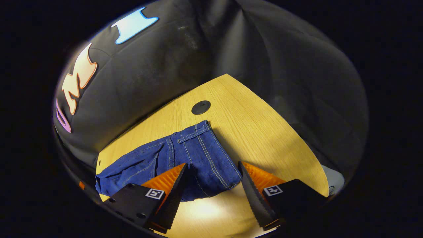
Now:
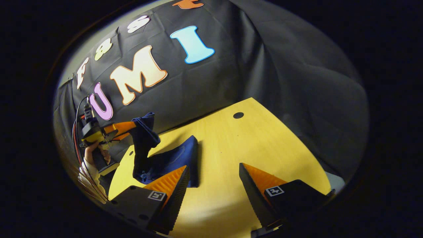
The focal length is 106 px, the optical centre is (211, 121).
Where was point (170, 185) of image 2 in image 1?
on the gripper
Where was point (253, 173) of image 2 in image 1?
on the gripper
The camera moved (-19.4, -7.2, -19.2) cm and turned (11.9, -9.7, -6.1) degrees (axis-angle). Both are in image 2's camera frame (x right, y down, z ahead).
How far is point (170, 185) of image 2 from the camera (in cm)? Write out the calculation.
In image 1: it moves with the camera, so can't triangulate
Depth by eye ≈ 8.6 cm
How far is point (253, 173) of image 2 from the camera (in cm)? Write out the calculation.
In image 1: it moves with the camera, so can't triangulate
Depth by eye ≈ 10.9 cm
